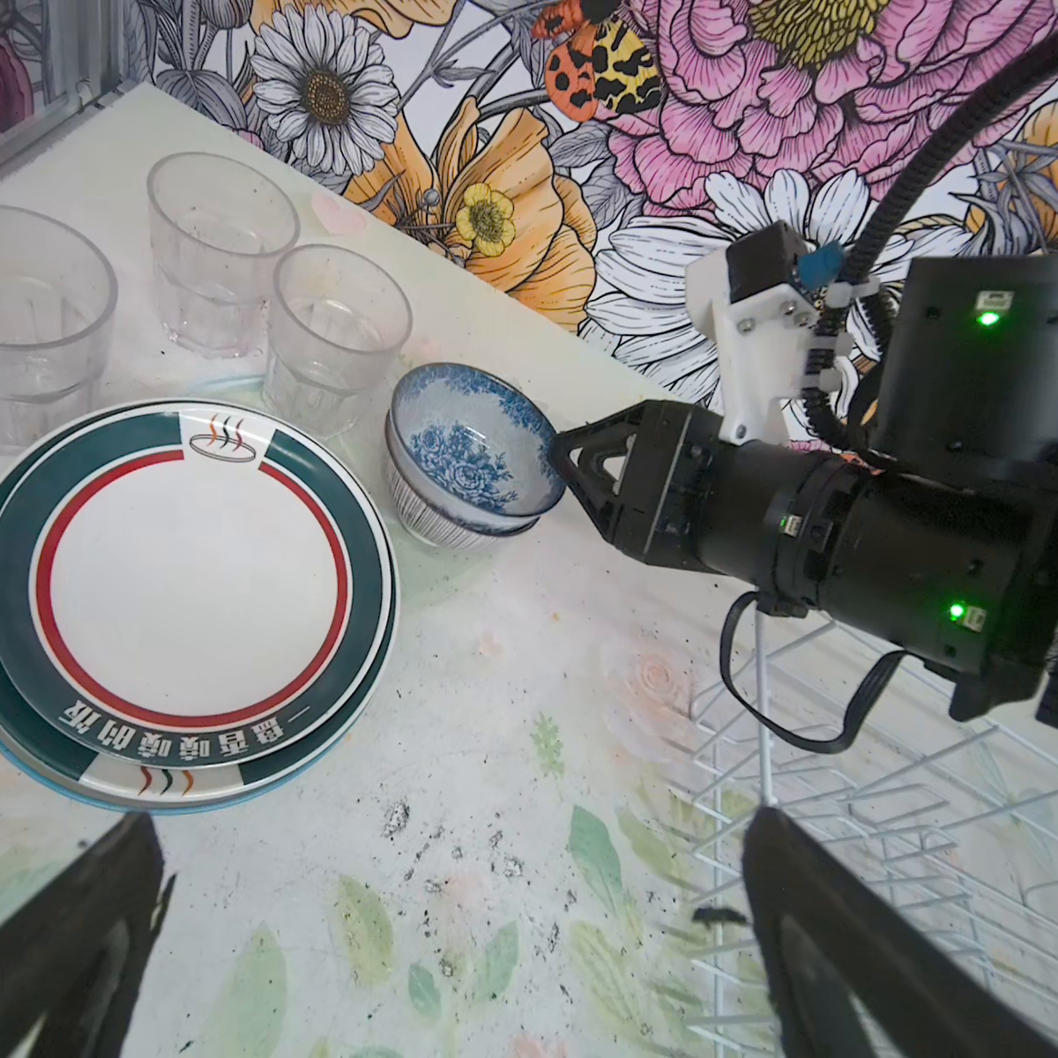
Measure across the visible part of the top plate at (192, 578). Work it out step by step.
True span: about 17.8 cm
Edges: (140, 762), (234, 406)
Apparent span = sqrt((234 - 140)^2 + (762 - 406)^2) = 368 px
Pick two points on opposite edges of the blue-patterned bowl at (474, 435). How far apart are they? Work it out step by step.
True span: about 11.8 cm
Edges: (399, 383), (547, 509)
Apparent span = sqrt((547 - 399)^2 + (509 - 383)^2) = 194 px
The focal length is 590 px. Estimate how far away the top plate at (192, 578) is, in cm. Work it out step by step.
Distance from the camera = focal length * true span / apparent span = 590 * 17.8 / 368 = 28.5 cm
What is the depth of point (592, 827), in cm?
35.0
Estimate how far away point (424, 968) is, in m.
0.28
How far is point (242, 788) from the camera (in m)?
0.25
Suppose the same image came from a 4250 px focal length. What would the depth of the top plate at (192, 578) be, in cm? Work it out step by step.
Distance from the camera = focal length * true span / apparent span = 4250 * 17.8 / 368 = 205.6 cm
